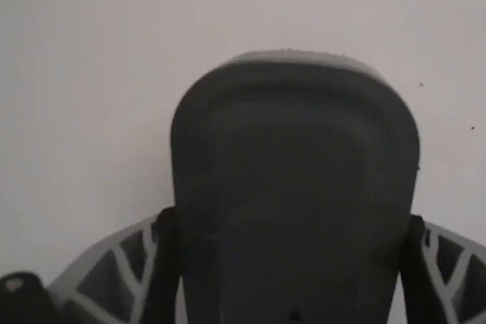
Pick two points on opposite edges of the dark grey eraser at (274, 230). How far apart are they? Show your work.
Actual span ≈ 5.8 cm
Opposite edges: (178, 225), (403, 238)
Apparent span = √((403 - 178)² + (238 - 225)²) = 225 px
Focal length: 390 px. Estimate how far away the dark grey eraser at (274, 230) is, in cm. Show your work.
Distance = focal length · actual span / apparent span = 390 · 5.8 / 225 = 10.1 cm
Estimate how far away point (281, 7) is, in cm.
12.6
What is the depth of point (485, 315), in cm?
7.1
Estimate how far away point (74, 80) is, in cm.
13.9
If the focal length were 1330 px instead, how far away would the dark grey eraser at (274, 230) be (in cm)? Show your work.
Distance = focal length · actual span / apparent span = 1330 · 5.8 / 225 = 34.3 cm
